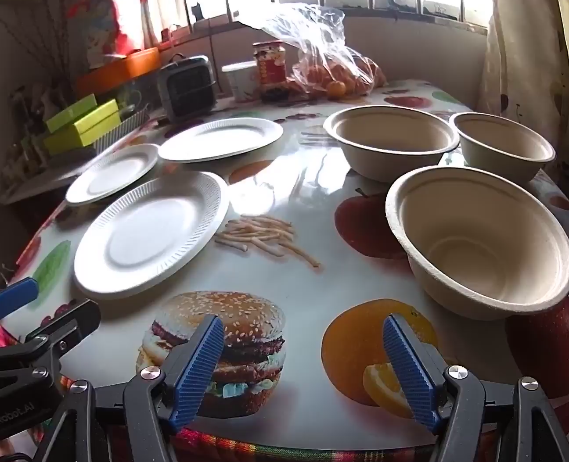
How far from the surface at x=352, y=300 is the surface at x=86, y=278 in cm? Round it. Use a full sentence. The segment joining the surface at x=86, y=278 and the surface at x=352, y=300 has a length of 22 centimetres.
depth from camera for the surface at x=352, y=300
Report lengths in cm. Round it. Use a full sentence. By my estimate, the surface at x=352, y=300 is 15 centimetres from the camera.
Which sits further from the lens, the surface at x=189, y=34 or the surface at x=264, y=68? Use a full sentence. Between the surface at x=189, y=34 and the surface at x=264, y=68, the one that lies farther from the camera is the surface at x=189, y=34.
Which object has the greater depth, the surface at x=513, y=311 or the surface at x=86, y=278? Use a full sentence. Out of the surface at x=513, y=311 and the surface at x=86, y=278, the one further from the camera is the surface at x=86, y=278.
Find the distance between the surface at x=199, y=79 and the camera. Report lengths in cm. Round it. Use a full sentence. The photo places the surface at x=199, y=79 at a depth of 48 centimetres.
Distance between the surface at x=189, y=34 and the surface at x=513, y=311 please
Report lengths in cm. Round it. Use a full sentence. The surface at x=189, y=34 and the surface at x=513, y=311 are 99 centimetres apart.
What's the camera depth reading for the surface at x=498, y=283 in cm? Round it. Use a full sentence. From where the picture was taken, the surface at x=498, y=283 is about 14 centimetres away.
